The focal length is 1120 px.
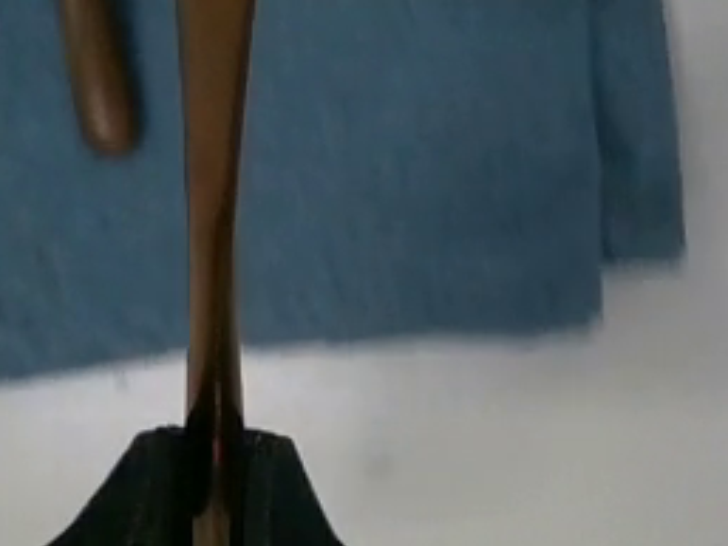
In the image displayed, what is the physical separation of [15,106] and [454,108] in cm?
9.0

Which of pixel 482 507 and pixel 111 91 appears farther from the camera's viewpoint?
pixel 482 507

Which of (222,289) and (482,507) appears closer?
(222,289)

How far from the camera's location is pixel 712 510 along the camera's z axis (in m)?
0.256

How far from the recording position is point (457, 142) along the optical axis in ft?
0.698

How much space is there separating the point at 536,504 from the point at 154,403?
93 millimetres

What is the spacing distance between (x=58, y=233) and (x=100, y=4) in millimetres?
52

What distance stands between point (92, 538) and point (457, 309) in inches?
5.11

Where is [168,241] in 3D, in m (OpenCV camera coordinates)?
(-0.042, -0.007, 0.234)

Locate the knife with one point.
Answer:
[225, 72]

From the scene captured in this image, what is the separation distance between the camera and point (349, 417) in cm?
25.7

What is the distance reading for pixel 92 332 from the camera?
0.245m

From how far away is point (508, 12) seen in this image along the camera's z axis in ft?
0.664

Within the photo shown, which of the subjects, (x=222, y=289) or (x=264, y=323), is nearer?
(x=222, y=289)

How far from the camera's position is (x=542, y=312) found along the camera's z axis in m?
0.218

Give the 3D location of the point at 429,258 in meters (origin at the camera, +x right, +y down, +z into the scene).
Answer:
(0.012, -0.003, 0.221)

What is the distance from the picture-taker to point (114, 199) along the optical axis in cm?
23.2

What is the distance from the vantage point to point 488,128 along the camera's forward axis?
210mm
